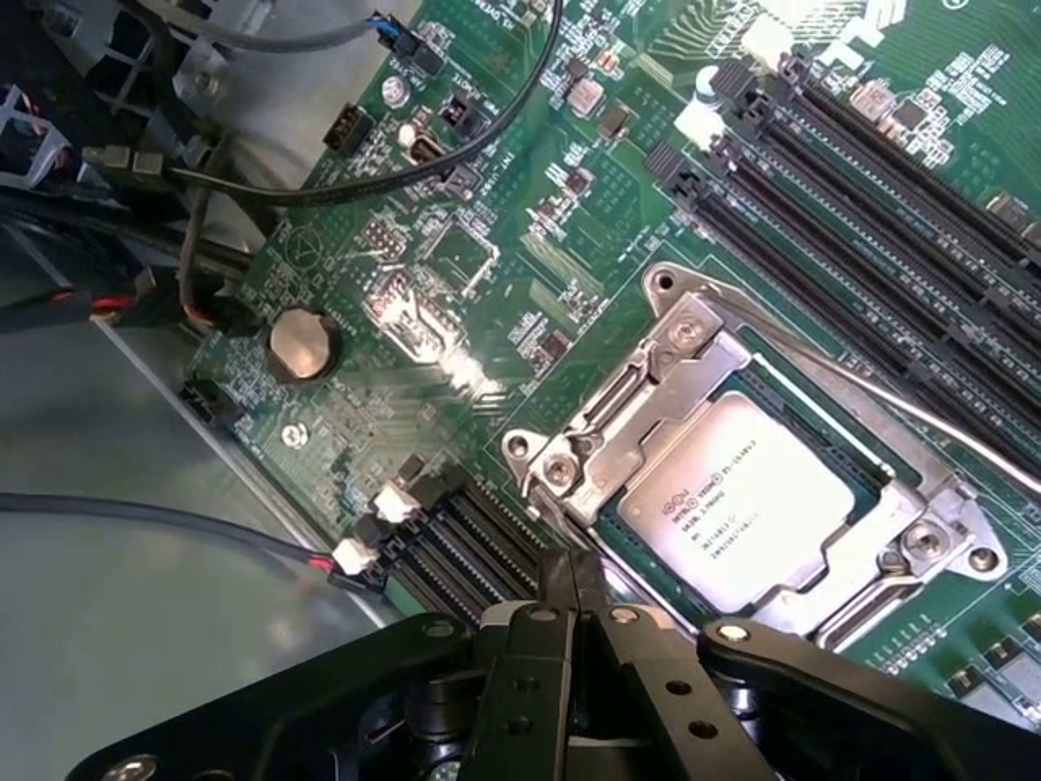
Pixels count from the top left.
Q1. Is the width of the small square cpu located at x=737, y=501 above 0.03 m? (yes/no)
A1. Yes

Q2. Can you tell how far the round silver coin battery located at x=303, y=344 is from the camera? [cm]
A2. Roughly 18.1 cm from the viewpoint.

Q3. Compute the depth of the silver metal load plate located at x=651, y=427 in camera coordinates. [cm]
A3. 15.1 cm or so.

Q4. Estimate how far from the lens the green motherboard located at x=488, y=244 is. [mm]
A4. Roughly 167 mm from the viewpoint.

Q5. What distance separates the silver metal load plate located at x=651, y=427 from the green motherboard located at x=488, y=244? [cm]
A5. Looks like 6.3 cm.

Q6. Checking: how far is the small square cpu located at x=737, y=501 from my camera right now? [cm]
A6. The camera is 14.7 cm from the small square cpu located at x=737, y=501.

